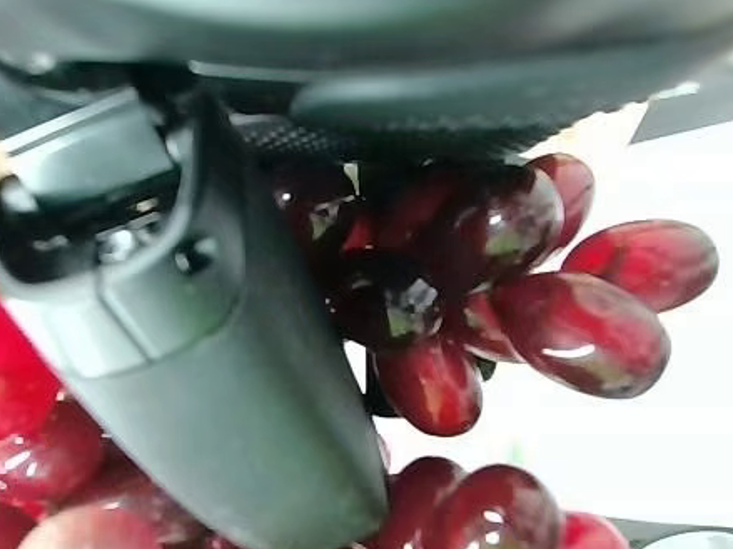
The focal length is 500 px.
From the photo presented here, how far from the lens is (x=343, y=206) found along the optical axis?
0.095 metres

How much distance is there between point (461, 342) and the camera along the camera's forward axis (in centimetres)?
10.1

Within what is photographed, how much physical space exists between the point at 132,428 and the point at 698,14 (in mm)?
71

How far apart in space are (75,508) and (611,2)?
9.3 centimetres

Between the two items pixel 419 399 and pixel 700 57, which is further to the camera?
pixel 419 399

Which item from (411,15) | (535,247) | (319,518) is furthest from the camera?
(535,247)

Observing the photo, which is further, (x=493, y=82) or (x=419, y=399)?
(x=419, y=399)

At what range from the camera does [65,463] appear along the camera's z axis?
0.076m

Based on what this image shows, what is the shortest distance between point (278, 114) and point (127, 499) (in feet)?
0.207

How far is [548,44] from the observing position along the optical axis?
1.96 inches

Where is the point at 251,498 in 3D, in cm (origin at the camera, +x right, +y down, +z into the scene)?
(-1.6, 3.0, 6.4)

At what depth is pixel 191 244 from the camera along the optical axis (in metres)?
0.050

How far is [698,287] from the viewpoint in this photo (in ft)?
0.333

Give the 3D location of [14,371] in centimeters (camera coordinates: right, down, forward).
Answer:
(-5.5, 1.5, 7.2)

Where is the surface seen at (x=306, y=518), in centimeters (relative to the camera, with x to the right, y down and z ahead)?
(-0.9, 3.5, 6.9)

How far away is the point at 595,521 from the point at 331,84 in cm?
9.6

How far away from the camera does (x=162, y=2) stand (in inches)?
1.66

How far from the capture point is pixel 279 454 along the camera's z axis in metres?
0.063

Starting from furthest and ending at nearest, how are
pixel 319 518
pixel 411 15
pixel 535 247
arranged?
pixel 535 247
pixel 319 518
pixel 411 15

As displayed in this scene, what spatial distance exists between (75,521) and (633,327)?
3.61 inches

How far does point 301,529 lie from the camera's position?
70 millimetres
